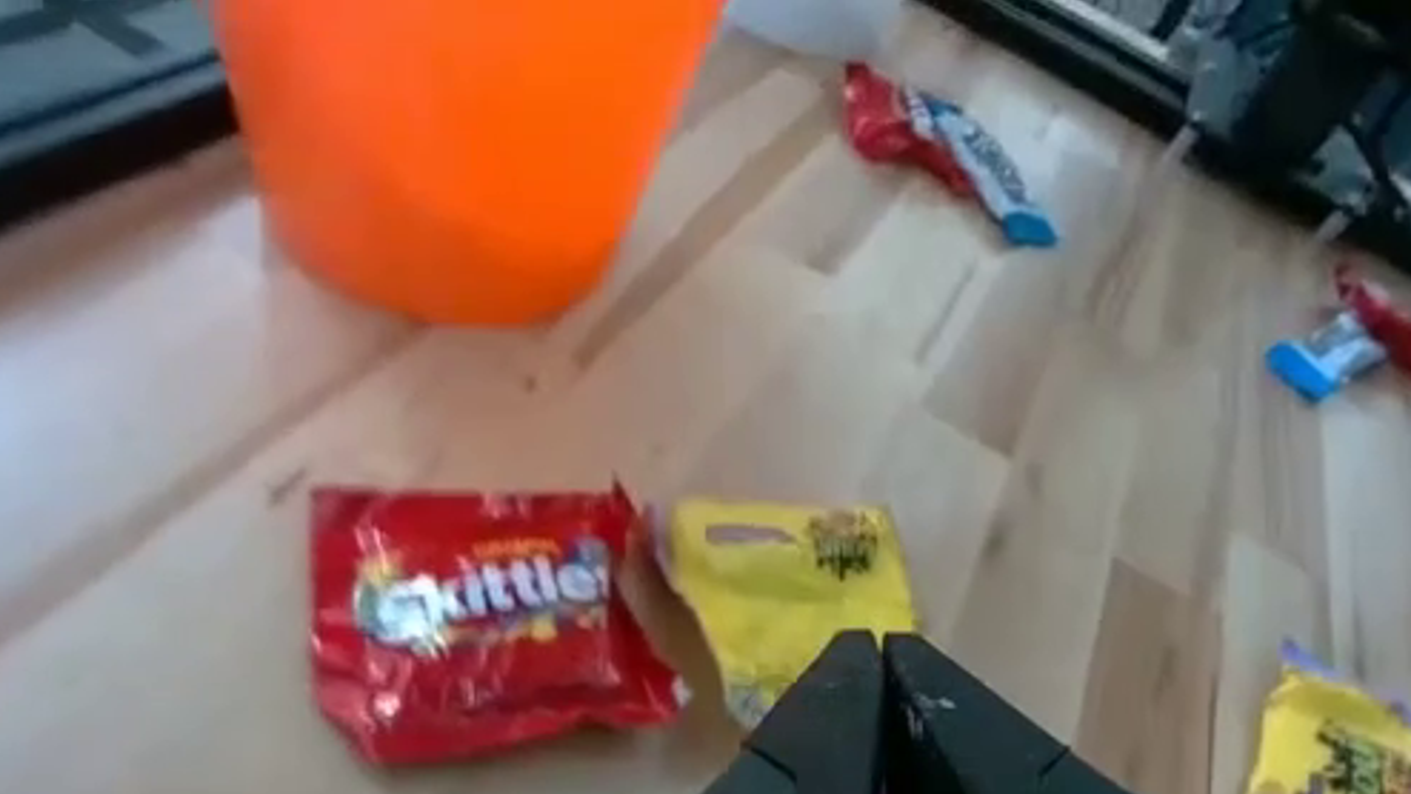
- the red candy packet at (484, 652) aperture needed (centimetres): 7.0
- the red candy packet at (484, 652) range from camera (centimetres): 20.4
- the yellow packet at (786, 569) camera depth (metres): 0.249
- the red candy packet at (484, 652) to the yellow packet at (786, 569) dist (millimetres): 82
